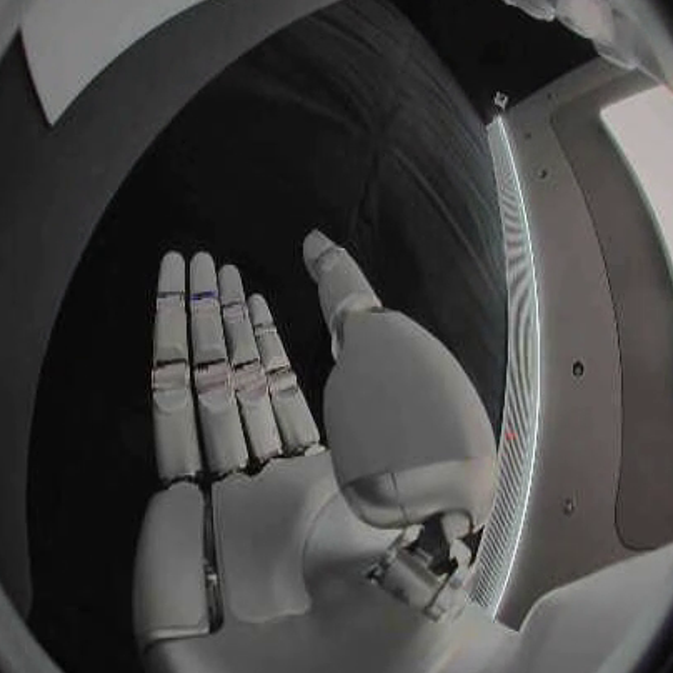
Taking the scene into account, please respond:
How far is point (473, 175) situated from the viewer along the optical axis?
146.4 centimetres

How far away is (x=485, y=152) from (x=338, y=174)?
2.33 meters

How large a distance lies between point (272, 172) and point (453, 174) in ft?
4.18

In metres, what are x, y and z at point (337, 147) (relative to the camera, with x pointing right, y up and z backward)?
(0.009, 0.559, -0.716)

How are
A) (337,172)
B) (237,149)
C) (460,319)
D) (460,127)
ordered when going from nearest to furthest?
1. (237,149)
2. (337,172)
3. (460,319)
4. (460,127)

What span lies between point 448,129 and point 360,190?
1299 mm

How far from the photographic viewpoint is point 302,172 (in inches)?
24.80

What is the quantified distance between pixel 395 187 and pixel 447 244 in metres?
0.40

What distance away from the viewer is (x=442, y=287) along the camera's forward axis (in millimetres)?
987

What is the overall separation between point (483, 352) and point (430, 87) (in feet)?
5.60

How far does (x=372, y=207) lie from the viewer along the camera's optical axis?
2.565 feet

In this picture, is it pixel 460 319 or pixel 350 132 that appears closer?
pixel 350 132

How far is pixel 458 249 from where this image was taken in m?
1.13

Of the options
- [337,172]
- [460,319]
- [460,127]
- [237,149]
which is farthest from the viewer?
[460,127]

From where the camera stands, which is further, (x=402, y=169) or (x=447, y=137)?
(x=447, y=137)

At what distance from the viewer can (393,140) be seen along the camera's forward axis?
0.91m

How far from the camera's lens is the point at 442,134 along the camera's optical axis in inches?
48.92

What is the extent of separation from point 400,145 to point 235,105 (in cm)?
78.6

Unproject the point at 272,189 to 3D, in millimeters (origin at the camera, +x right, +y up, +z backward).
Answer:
(-182, 339, -572)

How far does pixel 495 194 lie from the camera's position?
178.3cm

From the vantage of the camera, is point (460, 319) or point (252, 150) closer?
point (252, 150)

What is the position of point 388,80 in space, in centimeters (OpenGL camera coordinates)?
(33.3, 121.1, -97.6)

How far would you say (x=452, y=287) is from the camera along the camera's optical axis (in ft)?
3.41
